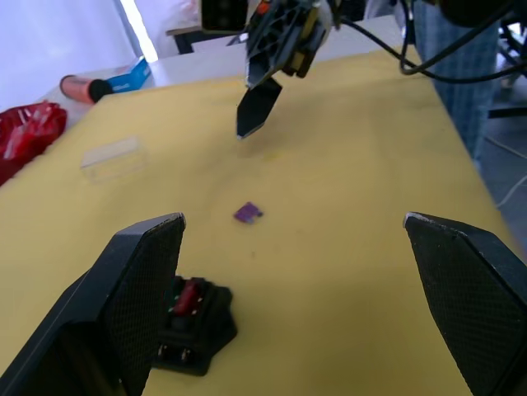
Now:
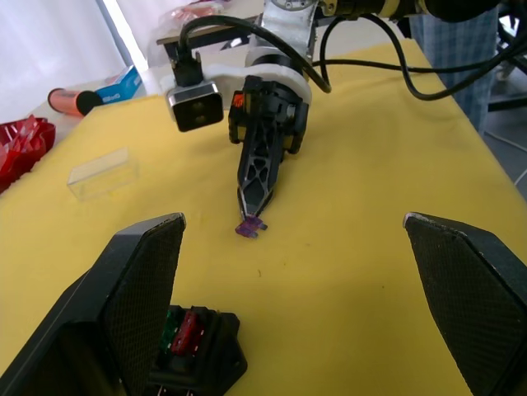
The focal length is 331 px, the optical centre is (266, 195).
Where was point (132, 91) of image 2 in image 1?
[141, 82]
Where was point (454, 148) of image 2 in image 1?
[439, 151]
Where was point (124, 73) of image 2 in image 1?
[134, 64]
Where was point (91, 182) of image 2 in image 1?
[102, 167]
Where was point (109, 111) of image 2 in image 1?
[119, 100]
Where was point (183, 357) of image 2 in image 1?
[182, 318]
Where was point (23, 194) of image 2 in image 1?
[36, 175]
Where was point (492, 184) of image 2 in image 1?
[468, 185]
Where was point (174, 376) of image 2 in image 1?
[175, 333]
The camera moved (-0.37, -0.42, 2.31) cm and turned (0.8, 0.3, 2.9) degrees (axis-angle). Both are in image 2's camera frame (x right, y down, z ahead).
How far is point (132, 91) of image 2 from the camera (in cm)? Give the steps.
Same point in image 1: (141, 82)
Lens distortion: small
Corrected for the turn = (141, 82) rotated by (-0.8, -0.3, -2.9) degrees = (134, 93)
Parallax in x = 134 - 132 = 2 px, too small to triangulate
Estimated depth ≈ 64.0 cm
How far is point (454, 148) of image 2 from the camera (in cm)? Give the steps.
Same point in image 1: (439, 151)
Lens distortion: small
Corrected for the turn = (439, 151) rotated by (-0.8, -0.3, -2.9) degrees = (434, 147)
Parallax in x = 434 - 454 = -20 px
Pixels from centre = 434 - 266 = 168 px
Depth = (focal length × move right - pixels from centre × move ahead) / parallax = (331 × (-0.37) - 168 × 2.31) / (-20) = (-122.47 - 388.08) / (-20) = -510.55 / (-20) = 25.5 cm
